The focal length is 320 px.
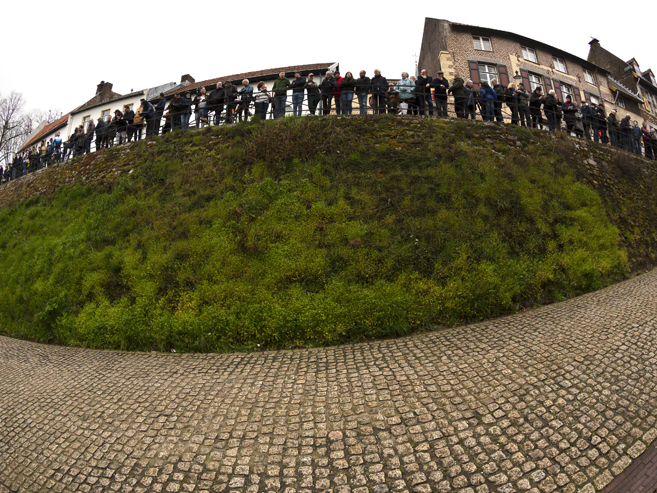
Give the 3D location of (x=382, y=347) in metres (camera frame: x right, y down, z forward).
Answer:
(0.82, 1.53, 4.86)

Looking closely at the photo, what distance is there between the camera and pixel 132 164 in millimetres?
10472

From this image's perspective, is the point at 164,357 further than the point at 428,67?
No

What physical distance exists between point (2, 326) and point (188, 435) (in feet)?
28.7

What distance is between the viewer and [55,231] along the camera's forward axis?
9.77 metres

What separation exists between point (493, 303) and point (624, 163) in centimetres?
929

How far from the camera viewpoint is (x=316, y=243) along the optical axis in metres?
6.63

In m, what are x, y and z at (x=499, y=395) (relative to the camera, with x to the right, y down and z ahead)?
(1.87, 1.63, 3.49)

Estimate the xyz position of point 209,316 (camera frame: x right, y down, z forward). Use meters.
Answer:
(-2.10, 1.24, 5.77)

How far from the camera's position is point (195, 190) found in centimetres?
848

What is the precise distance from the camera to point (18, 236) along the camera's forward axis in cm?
1098

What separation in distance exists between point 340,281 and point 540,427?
3532 mm

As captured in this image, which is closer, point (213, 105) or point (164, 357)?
point (164, 357)

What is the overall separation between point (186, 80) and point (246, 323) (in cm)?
2780

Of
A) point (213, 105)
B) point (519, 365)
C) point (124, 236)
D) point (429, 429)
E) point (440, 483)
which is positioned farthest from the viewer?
point (213, 105)

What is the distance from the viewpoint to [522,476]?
263 cm

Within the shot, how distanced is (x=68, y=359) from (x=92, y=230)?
4.02 m

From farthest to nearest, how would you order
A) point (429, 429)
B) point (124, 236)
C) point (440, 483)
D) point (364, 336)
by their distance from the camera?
point (124, 236) > point (364, 336) > point (429, 429) > point (440, 483)

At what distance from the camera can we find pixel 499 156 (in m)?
8.53

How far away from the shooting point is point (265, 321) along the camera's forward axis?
18.0 ft

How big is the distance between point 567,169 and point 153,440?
1096cm

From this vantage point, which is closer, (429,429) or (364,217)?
(429,429)

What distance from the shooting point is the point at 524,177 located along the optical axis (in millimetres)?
8134
